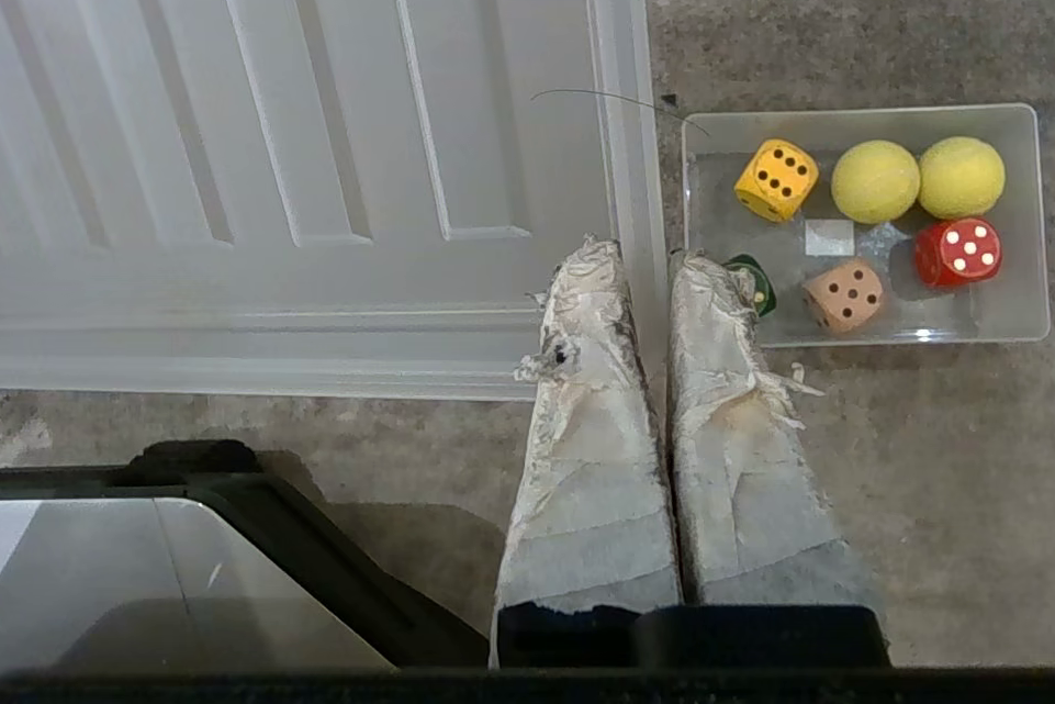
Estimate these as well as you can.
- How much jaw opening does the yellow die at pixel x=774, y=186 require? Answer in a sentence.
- The width of the yellow die at pixel x=774, y=186 is 2.0 inches.
